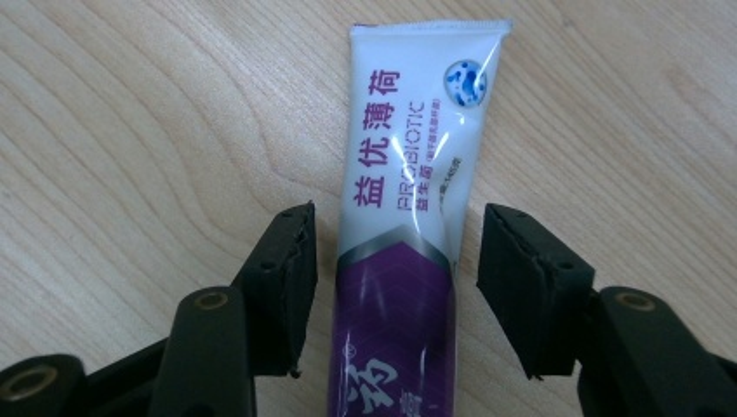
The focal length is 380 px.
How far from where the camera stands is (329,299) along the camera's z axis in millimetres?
116

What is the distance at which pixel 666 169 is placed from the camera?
0.393 ft

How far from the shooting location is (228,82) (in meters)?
0.12

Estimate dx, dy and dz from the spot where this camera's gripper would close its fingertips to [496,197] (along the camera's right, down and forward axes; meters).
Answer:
(0.031, -0.010, 0.006)

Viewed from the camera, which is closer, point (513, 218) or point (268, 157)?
point (513, 218)

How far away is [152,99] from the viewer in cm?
11.7

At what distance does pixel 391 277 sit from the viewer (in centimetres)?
9.5

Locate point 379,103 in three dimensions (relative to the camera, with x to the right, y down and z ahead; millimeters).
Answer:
(3, -28, 102)

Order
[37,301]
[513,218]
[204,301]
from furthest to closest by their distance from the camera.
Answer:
[37,301], [513,218], [204,301]

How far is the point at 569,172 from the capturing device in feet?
0.39

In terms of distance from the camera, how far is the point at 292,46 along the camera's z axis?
11.9cm

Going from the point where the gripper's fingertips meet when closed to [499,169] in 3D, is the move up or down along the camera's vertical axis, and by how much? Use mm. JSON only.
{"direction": "up", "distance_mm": 19}

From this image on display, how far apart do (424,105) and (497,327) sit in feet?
0.23

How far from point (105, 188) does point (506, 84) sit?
129 millimetres

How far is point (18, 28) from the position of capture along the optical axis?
11.8 centimetres

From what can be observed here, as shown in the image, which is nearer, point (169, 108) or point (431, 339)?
point (431, 339)

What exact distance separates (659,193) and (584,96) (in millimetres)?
39

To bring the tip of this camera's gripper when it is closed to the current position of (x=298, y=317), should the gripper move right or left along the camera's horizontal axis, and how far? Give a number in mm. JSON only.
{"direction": "left", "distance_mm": 23}

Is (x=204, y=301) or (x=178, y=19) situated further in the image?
(x=178, y=19)

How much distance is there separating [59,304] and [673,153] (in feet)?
0.64

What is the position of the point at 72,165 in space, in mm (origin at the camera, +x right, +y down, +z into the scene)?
(-91, -13, 115)

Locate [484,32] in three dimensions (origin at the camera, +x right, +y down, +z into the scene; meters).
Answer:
(0.032, -0.049, 0.104)

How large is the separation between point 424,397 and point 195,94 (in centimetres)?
11.0

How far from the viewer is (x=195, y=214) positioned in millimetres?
116

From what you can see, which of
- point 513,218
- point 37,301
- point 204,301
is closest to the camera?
point 204,301

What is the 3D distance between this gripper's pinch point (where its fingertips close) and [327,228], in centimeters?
2.2

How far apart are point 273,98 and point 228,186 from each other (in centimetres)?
3.1
